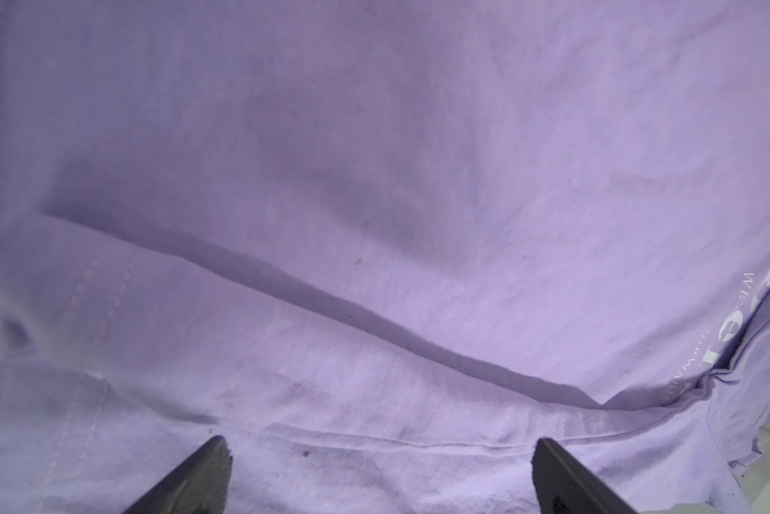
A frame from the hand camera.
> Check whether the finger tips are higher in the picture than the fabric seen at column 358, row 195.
No.
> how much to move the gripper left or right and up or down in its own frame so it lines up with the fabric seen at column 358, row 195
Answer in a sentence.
To center the fabric seen at column 358, row 195 on the tool axis, the gripper moves 0.6 cm left and 6.4 cm up.
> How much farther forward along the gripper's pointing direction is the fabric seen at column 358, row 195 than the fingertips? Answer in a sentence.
The forward distance from the fingertips along the tool axis to the fabric seen at column 358, row 195 is 4.2 cm.
